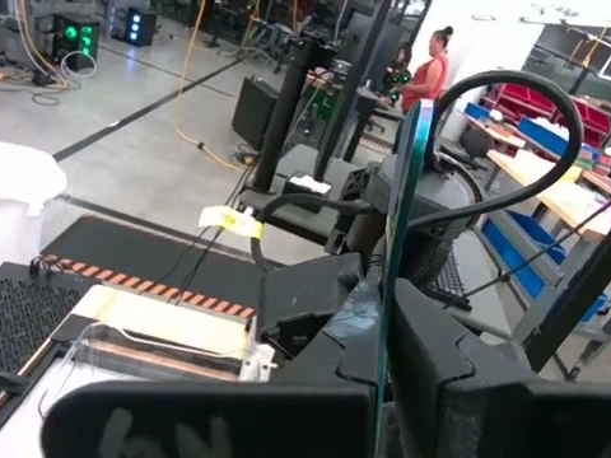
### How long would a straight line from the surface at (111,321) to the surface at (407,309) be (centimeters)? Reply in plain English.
As the crow flies, the surface at (111,321) to the surface at (407,309) is 78 cm.

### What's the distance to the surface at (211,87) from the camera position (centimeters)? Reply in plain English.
Measured from the camera, the surface at (211,87) is 539 cm away.

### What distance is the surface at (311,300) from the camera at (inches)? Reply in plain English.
The distance between the lens and the surface at (311,300) is 8 in.

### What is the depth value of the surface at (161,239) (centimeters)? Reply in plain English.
The surface at (161,239) has a depth from the camera of 241 cm.

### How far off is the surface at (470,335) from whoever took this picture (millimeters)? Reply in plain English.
The surface at (470,335) has a depth from the camera of 71 mm.

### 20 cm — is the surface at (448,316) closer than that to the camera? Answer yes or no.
Yes

